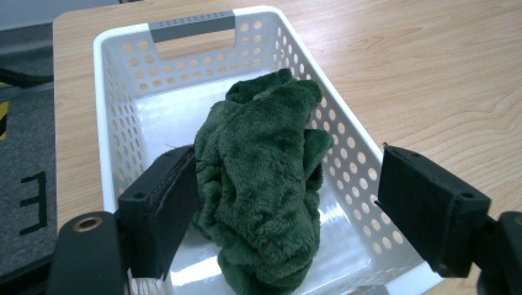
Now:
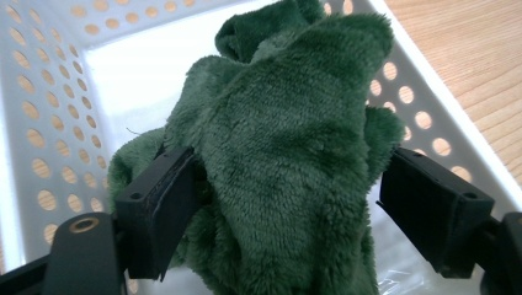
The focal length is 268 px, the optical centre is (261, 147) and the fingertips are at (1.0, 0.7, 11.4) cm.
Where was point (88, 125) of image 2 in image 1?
[135, 144]
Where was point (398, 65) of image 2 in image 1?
[335, 111]
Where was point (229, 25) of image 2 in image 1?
[235, 86]
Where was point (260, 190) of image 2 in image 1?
[248, 158]
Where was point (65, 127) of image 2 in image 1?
[120, 144]
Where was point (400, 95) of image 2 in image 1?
[338, 128]
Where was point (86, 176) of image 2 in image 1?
[128, 179]
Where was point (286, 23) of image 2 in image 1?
[270, 86]
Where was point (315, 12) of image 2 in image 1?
[289, 81]
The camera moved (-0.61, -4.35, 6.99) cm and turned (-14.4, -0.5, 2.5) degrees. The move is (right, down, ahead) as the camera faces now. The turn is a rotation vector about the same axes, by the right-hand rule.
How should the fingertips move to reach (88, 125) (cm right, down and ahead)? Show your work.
In image 1: (135, 144)
Lens distortion: small
With the camera's turn undone = (135, 144) rotated by (14.4, 0.5, -2.5) degrees = (132, 81)
Shift in x = 132 - 88 = 44 px
Pixels from centre = 132 - 261 = -129 px
Depth = (focal length * move right - pixels from centre * move ahead) / shift = (268 * (-0.61) - (-129) * 6.99) / 44 = (-163.48 - (-901.71)) / 44 = 738.23 / 44 = 16.8 cm
Right of the camera: about -11.0 cm
Down from the camera: about -1.4 cm
Offset = (right, down, depth) - fingertips = (-11.0, -1.4, 16.8) - (1.0, 0.7, 11.4) = (-12.0, -2.1, 5.4) cm
Would closing now pinch that exact spot? no
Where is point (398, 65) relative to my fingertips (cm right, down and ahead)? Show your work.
In image 1: (335, 111)
Lens distortion: small
With the camera's turn undone = (335, 111) rotated by (14.4, 0.5, -2.5) degrees = (340, 35)
Shift in x = 340 - 398 = -58 px
Pixels from centre = 340 - 261 = 79 px
Depth = (focal length * move right - pixels from centre * move ahead) / shift = (268 * (-0.61) - 79 * 6.99) / (-58) = (-163.48 - 552.21) / (-58) = -715.69 / (-58) = 12.3 cm
Right of the camera = (x - centre x) * depth / focal length = (398 - 261) * 12.3 / 268 = 6.3 cm
Down from the camera = (y - centre y) * depth / focal length = (65 - 147) * 12.3 / 268 = -3.8 cm
Offset = (right, down, depth) - fingertips = (6.3, -3.8, 12.3) - (1.0, 0.7, 11.4) = (5.3, -4.5, 0.9) cm
Would closing now pinch that exact spot? no
